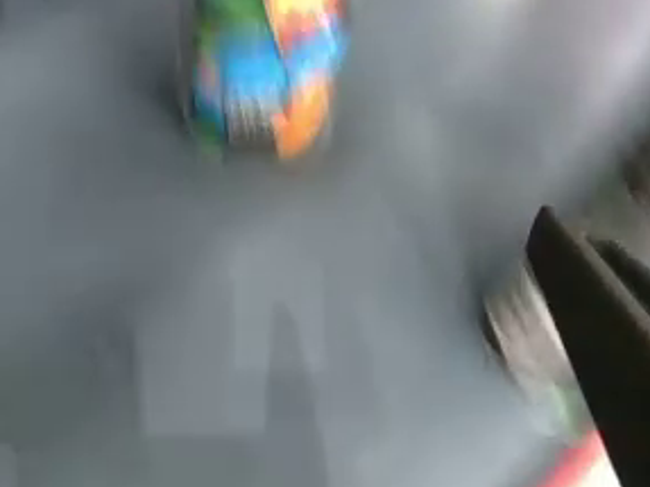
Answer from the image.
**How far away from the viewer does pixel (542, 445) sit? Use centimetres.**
Estimated at 25.8 cm.

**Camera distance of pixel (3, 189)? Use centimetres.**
Maybe 28.0 cm.

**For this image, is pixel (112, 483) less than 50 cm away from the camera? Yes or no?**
yes

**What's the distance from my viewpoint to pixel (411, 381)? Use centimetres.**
The camera is 26.3 cm from pixel (411, 381).

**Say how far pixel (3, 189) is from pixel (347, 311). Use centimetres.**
The distance is about 14.7 cm.

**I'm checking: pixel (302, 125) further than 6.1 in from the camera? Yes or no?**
yes

